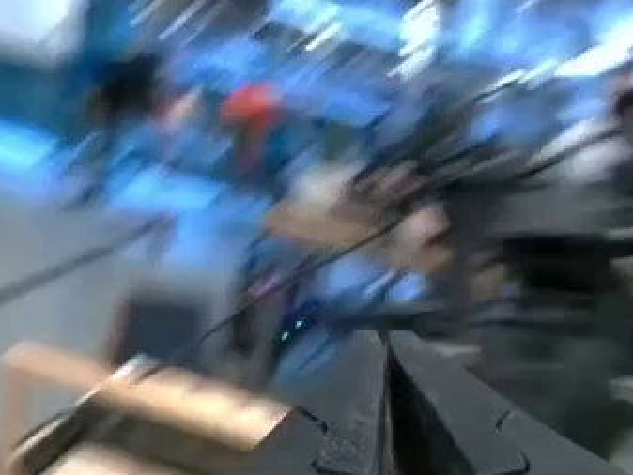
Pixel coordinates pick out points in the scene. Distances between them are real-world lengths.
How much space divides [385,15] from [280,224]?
7.816ft

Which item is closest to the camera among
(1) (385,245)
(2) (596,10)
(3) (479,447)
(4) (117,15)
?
(3) (479,447)

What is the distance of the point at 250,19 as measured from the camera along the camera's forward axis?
164.70 inches

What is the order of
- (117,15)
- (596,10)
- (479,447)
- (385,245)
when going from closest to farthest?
1. (479,447)
2. (385,245)
3. (596,10)
4. (117,15)

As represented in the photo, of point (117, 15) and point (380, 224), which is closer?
point (380, 224)

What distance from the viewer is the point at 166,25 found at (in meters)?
4.293

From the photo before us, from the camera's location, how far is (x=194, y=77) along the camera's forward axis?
14.178ft

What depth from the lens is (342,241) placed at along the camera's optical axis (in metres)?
2.115

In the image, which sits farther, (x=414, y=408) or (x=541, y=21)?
(x=541, y=21)

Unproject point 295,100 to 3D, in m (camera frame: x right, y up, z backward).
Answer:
(-0.139, 0.938, -4.205)

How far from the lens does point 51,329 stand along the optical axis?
2.841 m

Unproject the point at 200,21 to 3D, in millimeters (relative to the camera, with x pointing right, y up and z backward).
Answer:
(-803, 1491, -4252)

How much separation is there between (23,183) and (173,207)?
1.250 metres

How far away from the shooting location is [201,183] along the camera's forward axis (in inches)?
173.87

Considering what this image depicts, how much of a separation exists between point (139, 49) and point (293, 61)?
1.116 m

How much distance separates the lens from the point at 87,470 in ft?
2.012

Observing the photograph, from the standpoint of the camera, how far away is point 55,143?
4.568 meters

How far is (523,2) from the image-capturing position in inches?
150.01

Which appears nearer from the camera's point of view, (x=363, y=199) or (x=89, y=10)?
(x=363, y=199)

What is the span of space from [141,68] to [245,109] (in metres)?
0.809

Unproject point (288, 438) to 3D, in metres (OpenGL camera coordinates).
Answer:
(-0.003, -0.022, -0.066)

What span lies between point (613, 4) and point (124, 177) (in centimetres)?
347.0

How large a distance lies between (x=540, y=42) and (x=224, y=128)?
7.113 feet
